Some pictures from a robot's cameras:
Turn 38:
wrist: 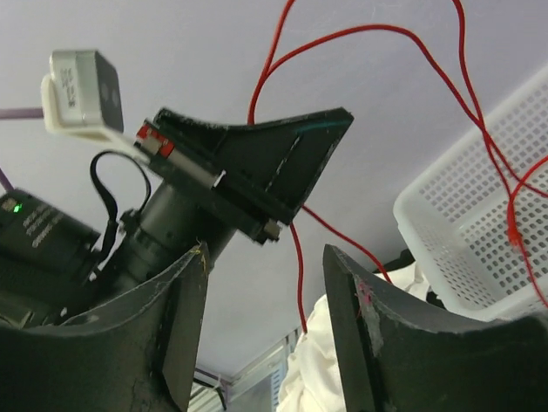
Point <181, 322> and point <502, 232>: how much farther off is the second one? 37.8 cm, approximately.
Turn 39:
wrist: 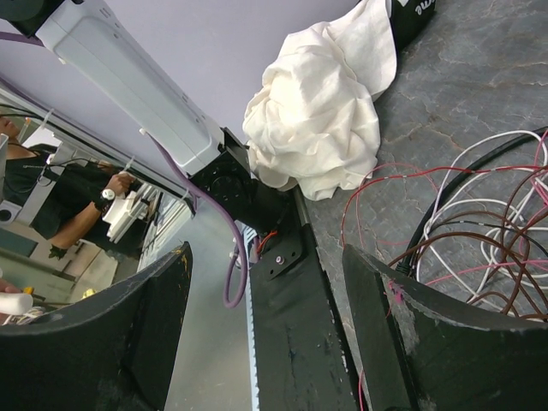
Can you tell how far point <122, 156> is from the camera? Roughly 72.7 cm from the viewpoint.
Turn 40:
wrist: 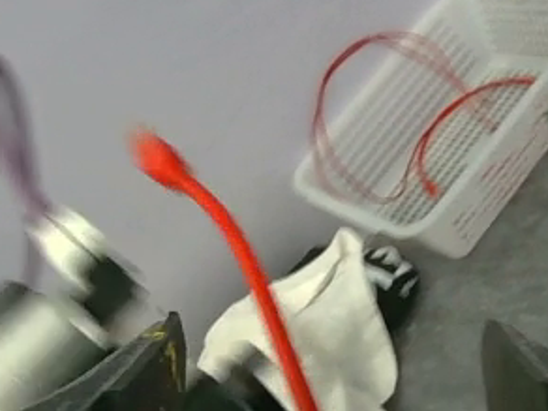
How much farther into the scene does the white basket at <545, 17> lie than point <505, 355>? by 71.1 cm
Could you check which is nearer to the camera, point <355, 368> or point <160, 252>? That's point <355, 368>.
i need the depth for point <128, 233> 83.2 cm from the camera.
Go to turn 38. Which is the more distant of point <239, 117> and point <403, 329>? Point <239, 117> is the more distant one.
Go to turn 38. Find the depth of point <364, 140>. Looks like 51.2 cm.
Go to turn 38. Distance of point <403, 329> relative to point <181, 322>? About 6.6 cm, straight-line.
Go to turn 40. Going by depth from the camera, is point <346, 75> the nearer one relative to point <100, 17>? no
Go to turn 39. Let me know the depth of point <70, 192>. 126.7 cm from the camera.
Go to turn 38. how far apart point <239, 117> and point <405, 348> Looks like 46.1 cm.
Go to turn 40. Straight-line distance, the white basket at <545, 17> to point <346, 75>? Looks like 24.5 cm.
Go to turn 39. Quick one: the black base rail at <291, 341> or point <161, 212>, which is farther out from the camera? Farther: point <161, 212>
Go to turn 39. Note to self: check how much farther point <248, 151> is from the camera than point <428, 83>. Around 10.7 cm, I think.
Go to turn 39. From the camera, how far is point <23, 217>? Its depth is about 69.9 cm.
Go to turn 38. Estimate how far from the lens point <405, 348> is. Close to 6.3 cm.
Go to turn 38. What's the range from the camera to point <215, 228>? Depth: 20.1 cm.
